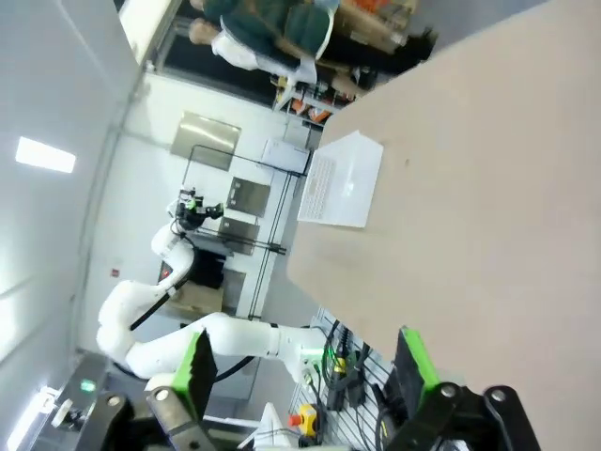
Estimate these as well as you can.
**Question:** Estimate the distance from the camera to point (123, 235). Answer in feet. Just the number.
**Answer:** 12.2

**Question:** what depth is the small white basket at (340, 181) at
Answer in feet. Just the number.
**Answer:** 3.1

**Question:** How far back from the lens is point (357, 196)? Answer in feet. Just the number.
**Answer:** 2.5

**Question:** At what distance from the camera does point (159, 146) appear? Answer in feet. Just the number.
**Answer:** 12.4

**Question:** Is the gap between the camera and point (412, 370) smaller than 0.5ft? True or false?
**Answer:** true

**Question:** Between point (121, 185) and point (250, 317), which is further from where the shot was taken?
**Answer:** point (250, 317)

**Question:** What's the camera's distance to point (84, 381)? Answer in feet. Just the number.
**Answer:** 10.6

